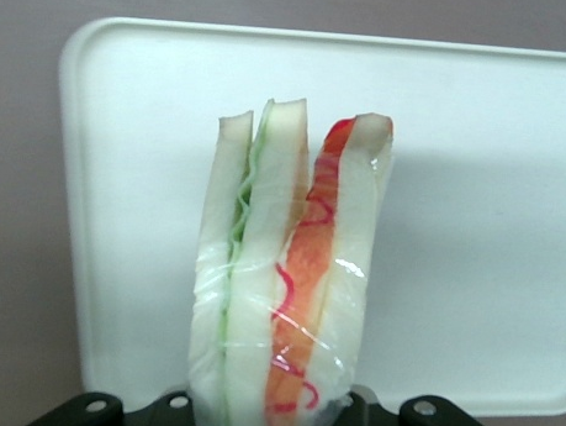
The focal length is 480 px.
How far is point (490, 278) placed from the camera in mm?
333

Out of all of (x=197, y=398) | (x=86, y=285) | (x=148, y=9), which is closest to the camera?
(x=197, y=398)

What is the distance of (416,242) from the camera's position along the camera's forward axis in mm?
324

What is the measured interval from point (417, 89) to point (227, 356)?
0.789ft

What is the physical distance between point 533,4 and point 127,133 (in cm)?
26.4

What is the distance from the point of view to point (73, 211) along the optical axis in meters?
0.31

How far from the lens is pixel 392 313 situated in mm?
338

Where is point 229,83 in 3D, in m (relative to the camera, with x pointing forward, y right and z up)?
(0.293, -0.032, 0.079)

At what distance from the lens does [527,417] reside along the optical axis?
14.45 inches

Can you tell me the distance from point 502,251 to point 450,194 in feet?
0.19

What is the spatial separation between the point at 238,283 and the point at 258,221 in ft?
0.05

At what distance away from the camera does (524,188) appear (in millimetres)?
316

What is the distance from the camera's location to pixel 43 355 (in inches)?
13.49

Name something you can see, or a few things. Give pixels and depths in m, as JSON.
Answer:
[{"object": "tray", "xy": [498, 216], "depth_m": 0.321}, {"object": "sandwich", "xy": [283, 301], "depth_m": 0.109}]

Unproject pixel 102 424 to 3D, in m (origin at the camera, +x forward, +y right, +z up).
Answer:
(0.106, -0.039, -0.046)

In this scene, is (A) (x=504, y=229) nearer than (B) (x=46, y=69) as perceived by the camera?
No

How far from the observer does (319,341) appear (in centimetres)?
10.5

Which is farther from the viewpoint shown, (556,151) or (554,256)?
(554,256)
